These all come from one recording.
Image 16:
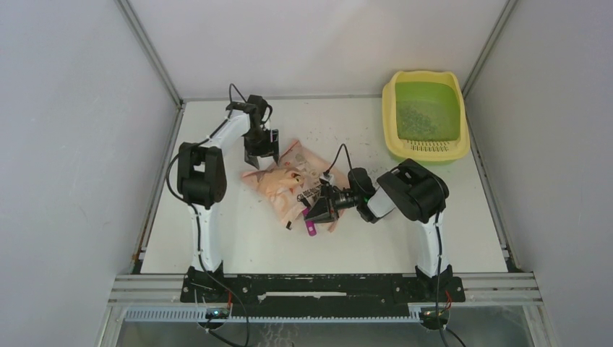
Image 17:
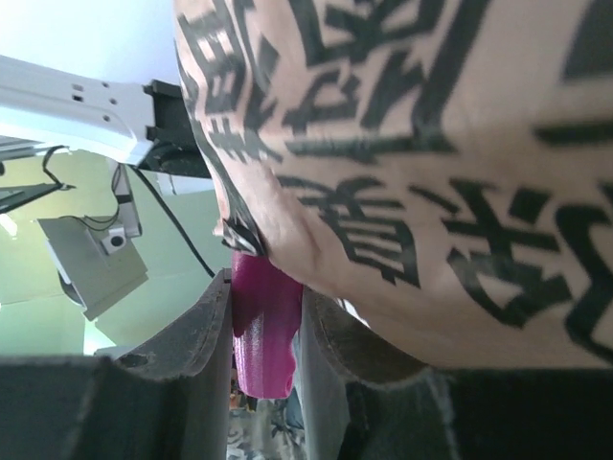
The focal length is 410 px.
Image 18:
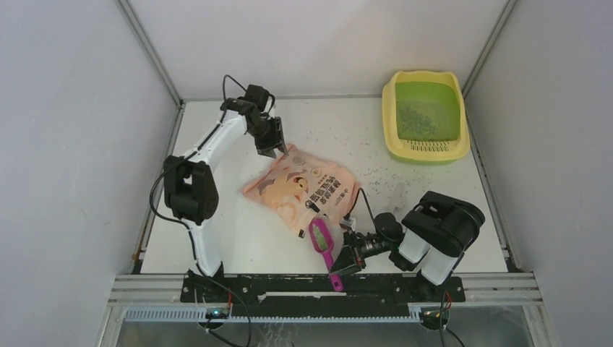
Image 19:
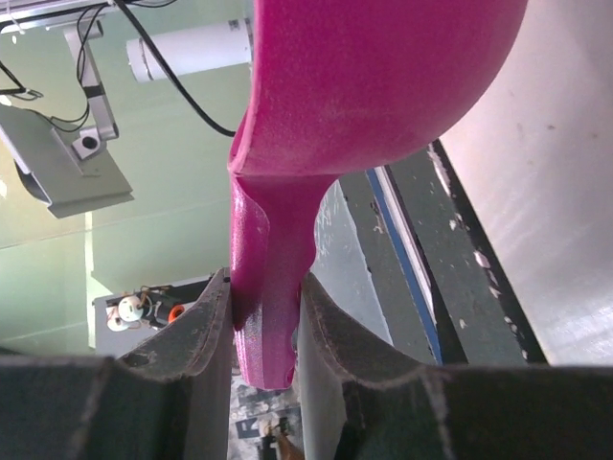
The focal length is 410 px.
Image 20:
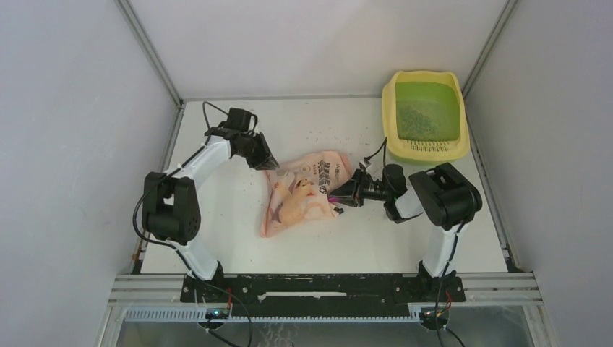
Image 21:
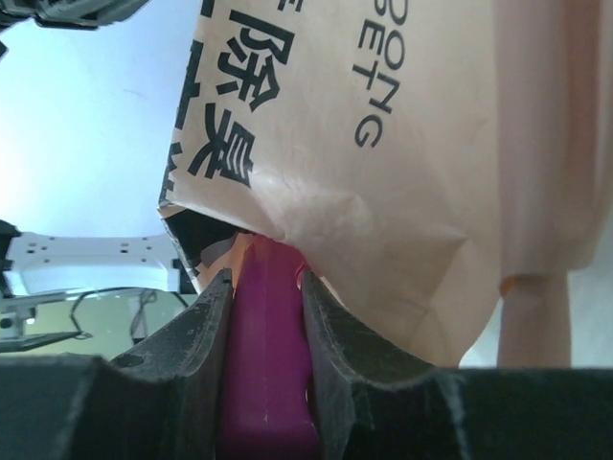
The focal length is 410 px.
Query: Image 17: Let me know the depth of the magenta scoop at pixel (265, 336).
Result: 12.4 centimeters.
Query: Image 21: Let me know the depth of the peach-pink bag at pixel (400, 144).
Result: 14.3 centimeters.
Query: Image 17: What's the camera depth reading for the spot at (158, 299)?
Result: 186.9 centimeters.
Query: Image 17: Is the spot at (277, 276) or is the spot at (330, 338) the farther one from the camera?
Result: The spot at (277, 276).
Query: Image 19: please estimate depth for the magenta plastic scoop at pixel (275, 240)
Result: 10.9 centimeters.
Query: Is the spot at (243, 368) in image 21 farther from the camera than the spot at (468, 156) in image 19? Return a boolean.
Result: False
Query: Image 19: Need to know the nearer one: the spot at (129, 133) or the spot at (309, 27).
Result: The spot at (309, 27).
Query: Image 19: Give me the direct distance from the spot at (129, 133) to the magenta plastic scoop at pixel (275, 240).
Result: 127.7 centimeters.
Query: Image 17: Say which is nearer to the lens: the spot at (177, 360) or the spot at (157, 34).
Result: The spot at (177, 360).
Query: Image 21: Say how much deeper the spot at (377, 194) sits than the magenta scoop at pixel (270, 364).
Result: 4.8 centimeters.
